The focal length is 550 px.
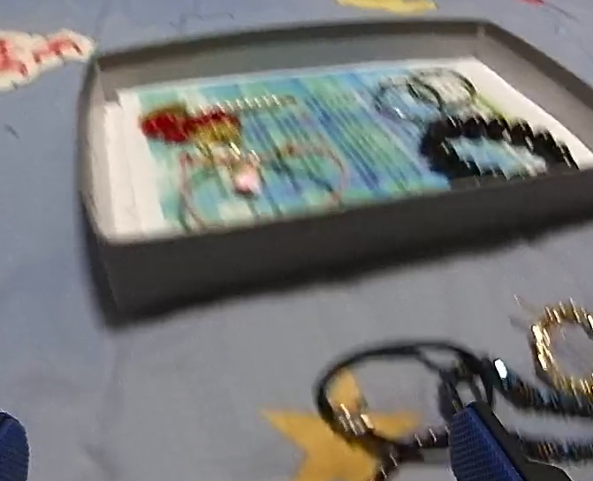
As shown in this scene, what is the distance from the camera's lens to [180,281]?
19.5 cm

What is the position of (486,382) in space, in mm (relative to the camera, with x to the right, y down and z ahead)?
(69, 50, 181)

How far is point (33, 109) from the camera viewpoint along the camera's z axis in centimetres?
31.0

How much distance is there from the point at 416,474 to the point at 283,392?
0.174 feet

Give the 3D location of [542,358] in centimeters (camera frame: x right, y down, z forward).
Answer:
(9.5, 4.4, 19.0)

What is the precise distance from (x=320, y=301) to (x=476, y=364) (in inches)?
2.50

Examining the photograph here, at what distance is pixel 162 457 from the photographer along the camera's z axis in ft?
0.51

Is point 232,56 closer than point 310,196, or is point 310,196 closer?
point 310,196

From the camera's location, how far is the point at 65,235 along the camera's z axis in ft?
0.76

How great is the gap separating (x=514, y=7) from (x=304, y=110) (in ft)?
1.24

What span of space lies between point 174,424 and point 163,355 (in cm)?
2.9

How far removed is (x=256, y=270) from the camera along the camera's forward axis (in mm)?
203

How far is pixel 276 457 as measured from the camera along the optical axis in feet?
0.53

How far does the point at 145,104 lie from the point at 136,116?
1.4cm

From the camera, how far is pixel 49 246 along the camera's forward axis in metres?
0.23

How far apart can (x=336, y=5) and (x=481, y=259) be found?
340 mm

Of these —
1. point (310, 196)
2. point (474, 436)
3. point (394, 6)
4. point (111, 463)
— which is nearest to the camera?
point (474, 436)

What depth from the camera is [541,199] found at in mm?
232

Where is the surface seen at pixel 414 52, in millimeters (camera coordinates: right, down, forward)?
(88, -138, 378)

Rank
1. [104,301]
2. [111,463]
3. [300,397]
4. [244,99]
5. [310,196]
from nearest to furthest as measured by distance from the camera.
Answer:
[111,463]
[300,397]
[104,301]
[310,196]
[244,99]

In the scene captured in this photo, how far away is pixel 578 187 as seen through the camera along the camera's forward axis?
23.7cm

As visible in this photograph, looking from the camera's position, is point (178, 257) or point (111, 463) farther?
point (178, 257)

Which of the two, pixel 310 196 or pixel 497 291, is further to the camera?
pixel 310 196
